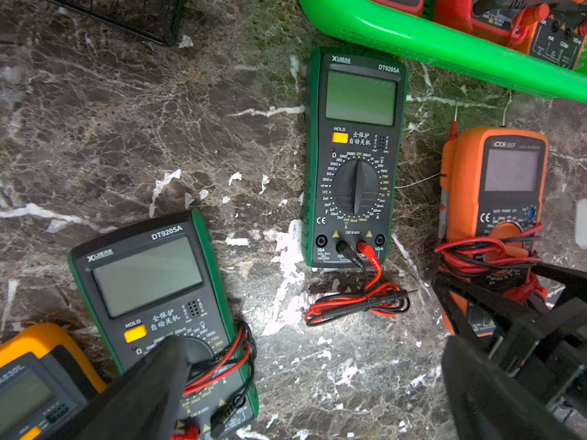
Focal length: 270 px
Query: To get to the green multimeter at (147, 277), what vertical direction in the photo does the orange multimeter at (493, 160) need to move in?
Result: Down
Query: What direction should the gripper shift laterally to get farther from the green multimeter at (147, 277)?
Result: Right
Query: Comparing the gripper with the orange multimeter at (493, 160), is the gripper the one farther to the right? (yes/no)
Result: No
